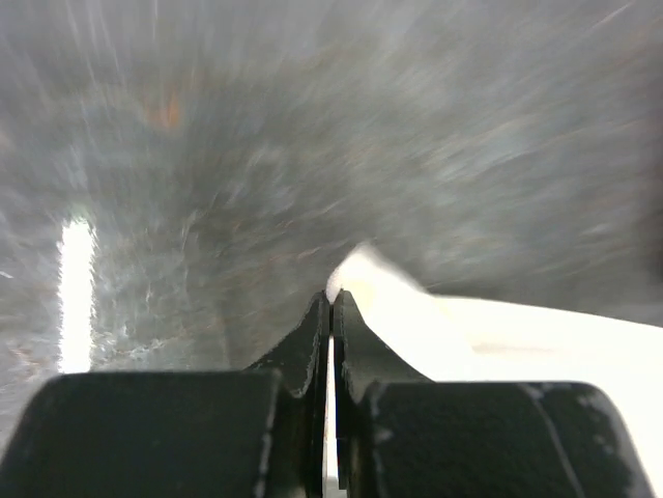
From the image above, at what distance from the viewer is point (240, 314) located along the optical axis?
0.255 meters

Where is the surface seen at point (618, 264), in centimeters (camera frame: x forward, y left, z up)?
(41.5, -29.1, -1.4)

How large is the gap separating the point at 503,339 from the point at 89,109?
0.334 metres

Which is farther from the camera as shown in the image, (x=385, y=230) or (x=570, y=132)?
(x=570, y=132)

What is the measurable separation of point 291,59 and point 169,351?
19.3 centimetres

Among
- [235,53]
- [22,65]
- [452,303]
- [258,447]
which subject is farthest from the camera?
[452,303]

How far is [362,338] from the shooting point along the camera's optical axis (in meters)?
0.098

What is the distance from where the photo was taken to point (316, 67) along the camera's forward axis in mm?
261

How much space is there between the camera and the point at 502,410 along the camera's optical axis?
3.2 centimetres

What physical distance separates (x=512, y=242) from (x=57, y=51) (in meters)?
0.339

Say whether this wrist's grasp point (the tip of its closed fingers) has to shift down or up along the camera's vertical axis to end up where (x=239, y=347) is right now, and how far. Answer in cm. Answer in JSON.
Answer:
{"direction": "down", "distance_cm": 4.2}

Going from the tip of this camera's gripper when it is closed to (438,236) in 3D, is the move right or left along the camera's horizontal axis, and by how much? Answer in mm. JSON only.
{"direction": "right", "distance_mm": 80}

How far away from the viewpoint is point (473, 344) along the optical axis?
327 millimetres

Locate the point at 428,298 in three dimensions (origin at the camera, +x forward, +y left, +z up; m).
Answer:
(0.315, -0.071, -0.037)

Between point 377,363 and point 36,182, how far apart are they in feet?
0.689

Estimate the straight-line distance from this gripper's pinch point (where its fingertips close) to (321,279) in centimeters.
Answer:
12.7

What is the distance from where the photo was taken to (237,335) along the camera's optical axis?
25.5 centimetres

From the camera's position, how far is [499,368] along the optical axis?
1.082 feet

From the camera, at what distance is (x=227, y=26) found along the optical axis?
23.6 cm

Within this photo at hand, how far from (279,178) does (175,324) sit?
0.108 meters

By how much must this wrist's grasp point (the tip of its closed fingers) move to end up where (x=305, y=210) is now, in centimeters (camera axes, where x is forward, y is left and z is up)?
(11.7, 1.9, 4.5)

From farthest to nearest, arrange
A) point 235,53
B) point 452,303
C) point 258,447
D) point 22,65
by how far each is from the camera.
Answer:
point 452,303
point 235,53
point 22,65
point 258,447

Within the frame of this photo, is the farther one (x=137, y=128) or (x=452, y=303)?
(x=452, y=303)

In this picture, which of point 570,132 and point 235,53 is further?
point 570,132

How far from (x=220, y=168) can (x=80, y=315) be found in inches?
4.39

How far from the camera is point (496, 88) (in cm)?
32.5

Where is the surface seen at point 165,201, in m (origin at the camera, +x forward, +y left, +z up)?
(0.230, 0.098, 0.028)
